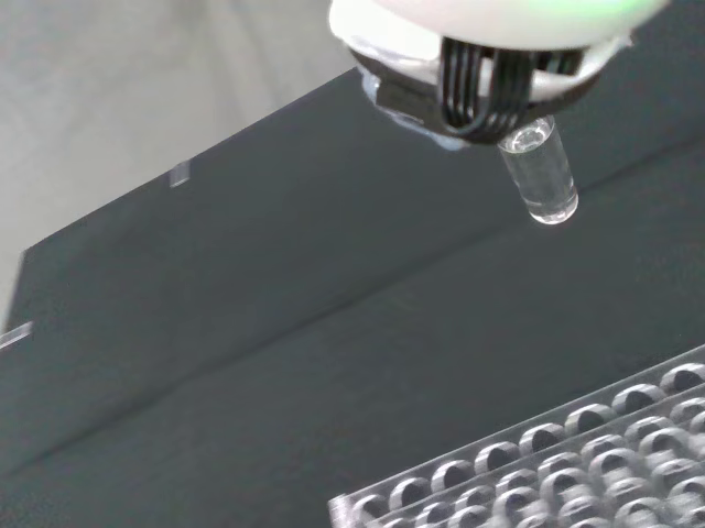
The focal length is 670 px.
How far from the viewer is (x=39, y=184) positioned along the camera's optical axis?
3.833ft

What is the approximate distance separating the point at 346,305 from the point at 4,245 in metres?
0.879

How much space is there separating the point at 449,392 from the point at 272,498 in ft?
0.462

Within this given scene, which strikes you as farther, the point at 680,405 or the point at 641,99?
the point at 641,99

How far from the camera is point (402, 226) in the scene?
56.6cm

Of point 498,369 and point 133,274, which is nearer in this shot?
point 498,369

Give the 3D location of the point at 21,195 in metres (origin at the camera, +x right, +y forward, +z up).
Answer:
(-0.575, 1.169, 0.121)

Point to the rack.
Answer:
(551, 462)

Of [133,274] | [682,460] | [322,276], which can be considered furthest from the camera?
[133,274]

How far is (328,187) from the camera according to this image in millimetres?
645

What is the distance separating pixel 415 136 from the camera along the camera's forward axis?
63.3cm

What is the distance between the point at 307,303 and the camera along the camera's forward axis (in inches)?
22.05

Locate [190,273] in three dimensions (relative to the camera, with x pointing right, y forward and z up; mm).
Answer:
(-162, 660, -8)

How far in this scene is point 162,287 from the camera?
665 millimetres

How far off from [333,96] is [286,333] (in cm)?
31.2

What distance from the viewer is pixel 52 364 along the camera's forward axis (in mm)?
670

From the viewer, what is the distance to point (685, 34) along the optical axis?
0.556 m

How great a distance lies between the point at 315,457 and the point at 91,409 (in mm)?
248

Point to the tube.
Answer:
(540, 175)
